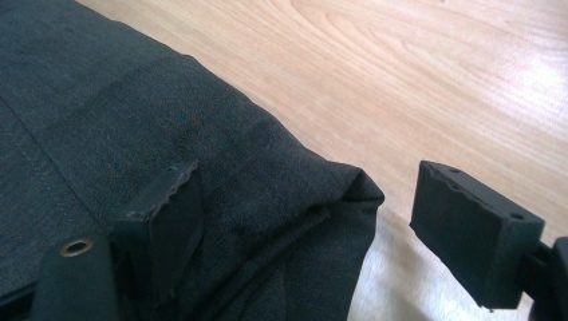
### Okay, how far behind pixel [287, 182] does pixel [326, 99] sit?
5.3 centimeters

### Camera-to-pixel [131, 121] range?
12.4 centimeters

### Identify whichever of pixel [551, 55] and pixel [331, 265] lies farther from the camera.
Pixel [551, 55]

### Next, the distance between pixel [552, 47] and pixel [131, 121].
21.7 centimeters

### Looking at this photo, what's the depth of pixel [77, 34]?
17.3 centimeters

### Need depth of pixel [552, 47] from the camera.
15.6 centimeters

